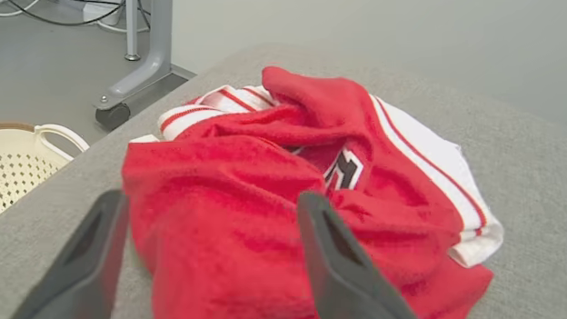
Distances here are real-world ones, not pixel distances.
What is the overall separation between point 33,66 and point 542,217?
104.7 cm

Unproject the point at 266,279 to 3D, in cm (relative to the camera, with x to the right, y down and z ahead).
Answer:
(-0.6, 4.2, 15.3)

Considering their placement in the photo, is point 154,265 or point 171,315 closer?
point 171,315

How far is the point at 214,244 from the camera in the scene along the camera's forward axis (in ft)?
0.519

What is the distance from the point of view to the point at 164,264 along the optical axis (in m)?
0.159

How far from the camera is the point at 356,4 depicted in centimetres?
70.6

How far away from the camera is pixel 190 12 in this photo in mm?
849

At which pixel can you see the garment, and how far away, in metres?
(236,243), 0.159 metres

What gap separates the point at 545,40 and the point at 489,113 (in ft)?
1.069

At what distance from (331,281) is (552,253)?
214 mm

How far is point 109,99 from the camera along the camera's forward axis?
837 mm

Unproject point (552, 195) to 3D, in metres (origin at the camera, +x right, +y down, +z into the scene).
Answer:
(0.163, 0.022, 0.289)

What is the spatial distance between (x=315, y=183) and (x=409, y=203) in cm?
4.8

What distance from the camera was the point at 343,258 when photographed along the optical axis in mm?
84

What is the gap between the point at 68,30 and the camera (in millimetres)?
1123

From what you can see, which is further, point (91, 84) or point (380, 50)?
point (91, 84)

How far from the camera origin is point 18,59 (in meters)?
0.993

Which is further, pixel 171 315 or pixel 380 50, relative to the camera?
pixel 380 50
